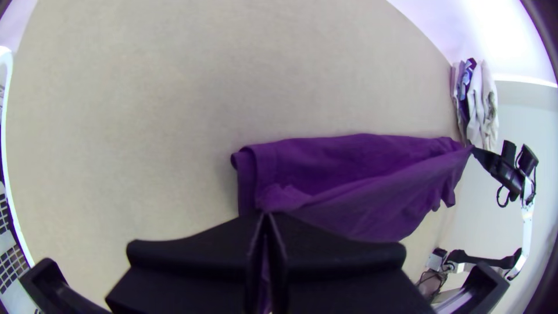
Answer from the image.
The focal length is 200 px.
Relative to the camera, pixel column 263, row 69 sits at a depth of 16.6 cm.
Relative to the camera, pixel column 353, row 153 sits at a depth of 18.8 cm.
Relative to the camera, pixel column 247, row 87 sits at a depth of 16.3 cm.
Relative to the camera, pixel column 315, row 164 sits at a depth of 17.3 cm.
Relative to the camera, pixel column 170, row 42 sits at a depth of 13.2 cm.
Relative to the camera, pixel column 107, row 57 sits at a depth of 11.2 cm.
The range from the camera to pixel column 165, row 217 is 15.0 cm.
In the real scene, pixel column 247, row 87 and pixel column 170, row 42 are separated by 7.9 cm, point to point.
